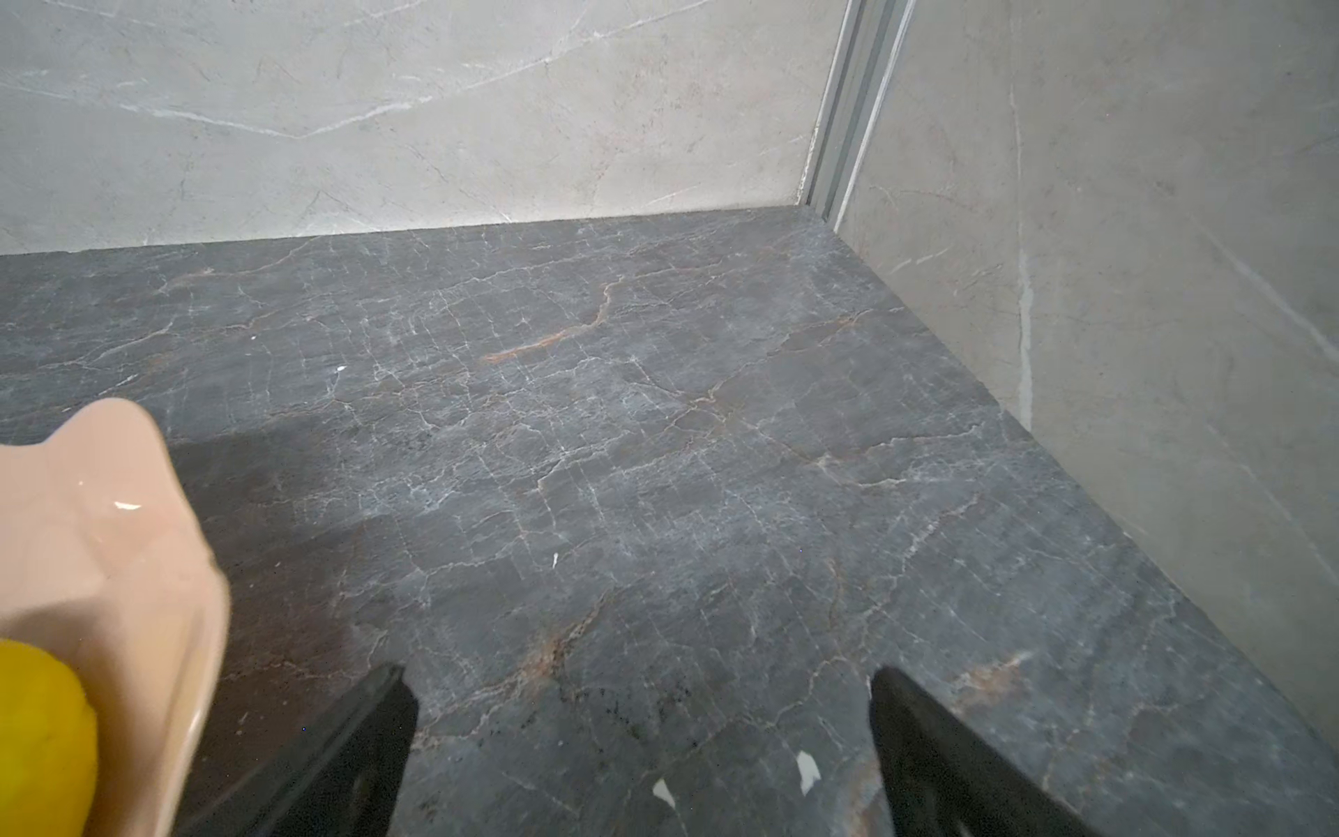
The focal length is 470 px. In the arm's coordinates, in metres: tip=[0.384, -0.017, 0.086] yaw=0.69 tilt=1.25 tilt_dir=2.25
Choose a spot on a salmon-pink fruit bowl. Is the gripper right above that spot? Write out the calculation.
Salmon-pink fruit bowl: pixel (114, 585)
Going straight down, the gripper lands at: (634, 772)
Offset right in the picture: about -0.171 m
Offset up in the picture: about 0.043 m
Picture right, in the arm's axes = (cos(yaw), sin(yaw)) = (cos(0.69), sin(0.69)) = (0.771, 0.637)
Picture up, in the arm's axes = (-sin(yaw), cos(yaw)) = (-0.637, 0.771)
Move = offset right * picture right + offset up * picture up = -0.171 * (0.771, 0.637) + 0.043 * (-0.637, 0.771) = (-0.159, -0.076) m
New position = tip + move = (0.384, -0.017) + (-0.159, -0.076) = (0.225, -0.093) m
Distance to move = sqrt((-0.159)^2 + (-0.076)^2) = 0.176 m
Lined up (within 0.02 m)? 0.176 >= 0.02, so no
